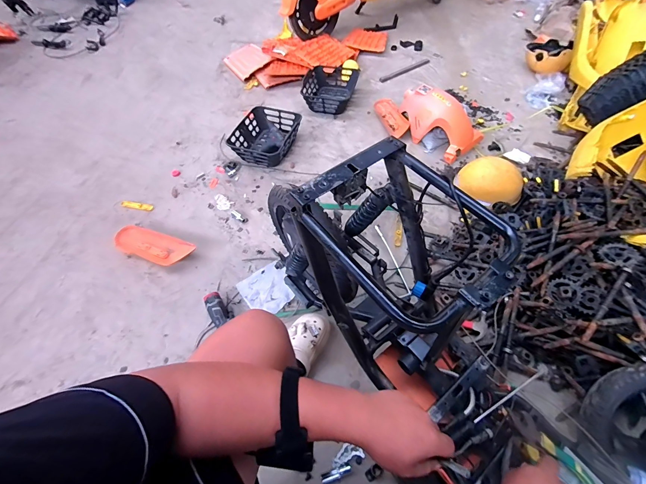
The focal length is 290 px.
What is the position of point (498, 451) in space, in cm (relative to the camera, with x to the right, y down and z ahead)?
(32.6, 39.0, 55.2)

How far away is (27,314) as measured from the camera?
1.029 metres

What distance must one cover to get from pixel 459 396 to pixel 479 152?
50.80 inches

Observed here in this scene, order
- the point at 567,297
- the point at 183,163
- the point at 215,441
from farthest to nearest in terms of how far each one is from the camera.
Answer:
the point at 183,163 > the point at 567,297 > the point at 215,441

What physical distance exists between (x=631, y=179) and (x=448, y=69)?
1334 millimetres

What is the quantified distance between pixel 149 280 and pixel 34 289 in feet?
1.320

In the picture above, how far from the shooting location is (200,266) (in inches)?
44.81

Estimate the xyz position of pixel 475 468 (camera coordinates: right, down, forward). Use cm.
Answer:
(28.5, 42.4, 55.9)

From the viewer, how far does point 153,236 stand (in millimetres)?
1177

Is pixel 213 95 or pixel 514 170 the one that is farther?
pixel 213 95

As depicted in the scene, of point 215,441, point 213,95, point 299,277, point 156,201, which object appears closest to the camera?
point 215,441

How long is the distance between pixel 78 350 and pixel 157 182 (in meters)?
0.783

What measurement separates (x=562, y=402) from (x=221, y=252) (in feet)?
4.041

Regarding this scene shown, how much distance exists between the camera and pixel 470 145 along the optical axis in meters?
1.412

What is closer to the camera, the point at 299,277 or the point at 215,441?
the point at 215,441

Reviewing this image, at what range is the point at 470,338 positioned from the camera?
0.948 metres

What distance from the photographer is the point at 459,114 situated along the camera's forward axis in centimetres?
136.4

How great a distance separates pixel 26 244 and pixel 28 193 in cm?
34.9

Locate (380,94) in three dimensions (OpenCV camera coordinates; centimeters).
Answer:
(36.0, -92.1, 181.0)

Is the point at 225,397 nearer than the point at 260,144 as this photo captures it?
Yes

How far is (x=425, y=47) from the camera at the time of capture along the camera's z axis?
217.3cm

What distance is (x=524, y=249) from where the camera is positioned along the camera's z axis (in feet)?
3.415

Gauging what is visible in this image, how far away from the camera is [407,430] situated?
0.355 meters
